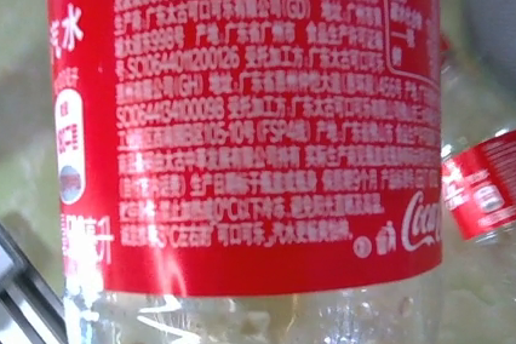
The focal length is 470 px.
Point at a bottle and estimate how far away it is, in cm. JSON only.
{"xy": [247, 109], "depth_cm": 5.6}
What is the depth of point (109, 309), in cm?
6.1
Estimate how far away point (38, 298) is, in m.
0.386
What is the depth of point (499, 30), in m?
0.276
